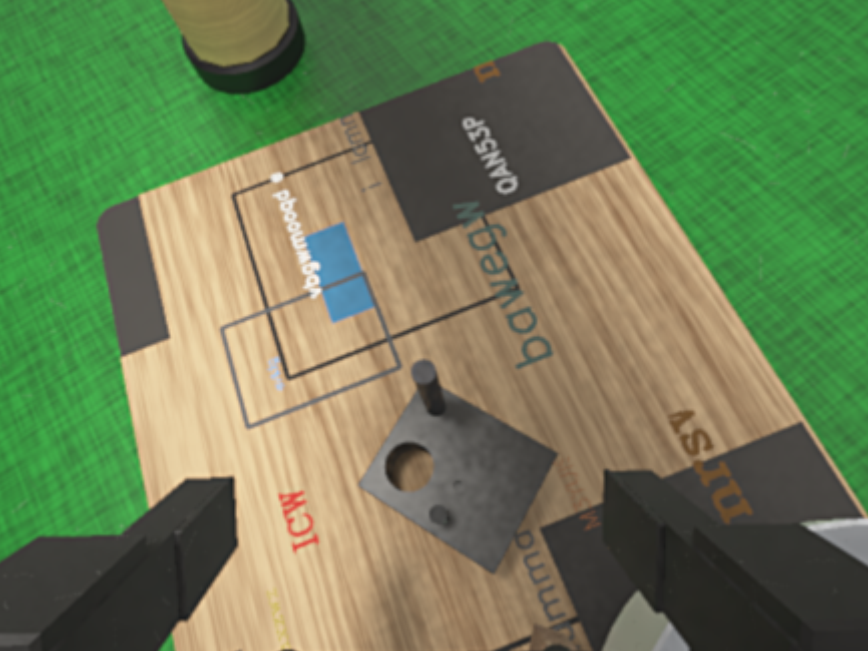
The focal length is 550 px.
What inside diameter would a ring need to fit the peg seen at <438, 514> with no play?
1cm.
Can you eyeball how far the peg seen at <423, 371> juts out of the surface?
7cm.
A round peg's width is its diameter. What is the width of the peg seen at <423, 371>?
1cm.
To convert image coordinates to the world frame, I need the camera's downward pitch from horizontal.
69 degrees.
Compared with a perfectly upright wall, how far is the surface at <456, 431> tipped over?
90 degrees.
